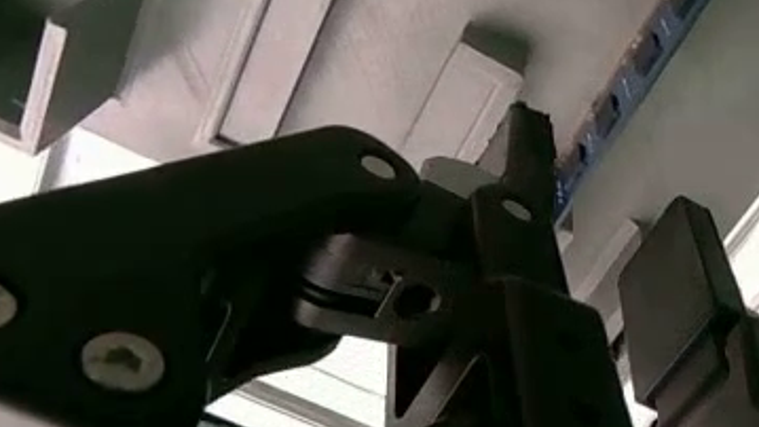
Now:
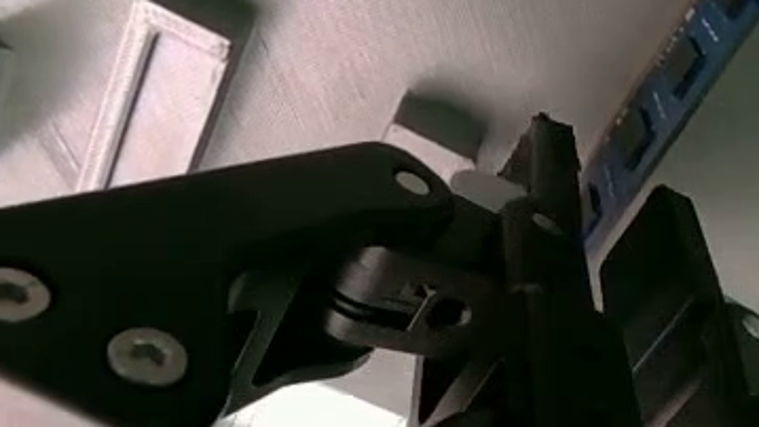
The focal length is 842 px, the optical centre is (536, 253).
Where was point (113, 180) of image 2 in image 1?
[234, 96]
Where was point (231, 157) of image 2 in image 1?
[326, 76]
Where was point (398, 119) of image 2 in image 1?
[461, 42]
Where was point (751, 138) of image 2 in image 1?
[739, 62]
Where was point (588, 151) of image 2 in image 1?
[609, 71]
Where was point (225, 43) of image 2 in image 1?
out of view
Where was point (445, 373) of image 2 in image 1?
on the gripper
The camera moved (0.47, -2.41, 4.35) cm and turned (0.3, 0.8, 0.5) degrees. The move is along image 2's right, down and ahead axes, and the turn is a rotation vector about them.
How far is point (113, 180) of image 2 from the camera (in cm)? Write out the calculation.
In image 1: (234, 96)
Lens distortion: small
Without the rotation = (234, 96) rotated by (-0.3, -0.8, -0.5) degrees = (220, 102)
Parallax in x = 220 - 113 = 107 px
Pixels from centre = 220 - 536 = -316 px
Depth = (focal length × move right - pixels from centre × move ahead) / parallax = (842 × 0.47 - (-316) × 4.35) / 107 = (395.74 - (-1374.6)) / 107 = 1770.34 / 107 = 16.5 cm
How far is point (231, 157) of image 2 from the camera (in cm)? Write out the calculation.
In image 1: (326, 76)
Lens distortion: small
Without the rotation = (326, 76) rotated by (-0.3, -0.8, -0.5) degrees = (312, 82)
Parallax in x = 312 - 231 = 81 px
Pixels from centre = 312 - 536 = -224 px
Depth = (focal length × move right - pixels from centre × move ahead) / parallax = (842 × 0.47 - (-224) × 4.35) / 81 = (395.74 - (-974.4)) / 81 = 1370.14 / 81 = 16.9 cm
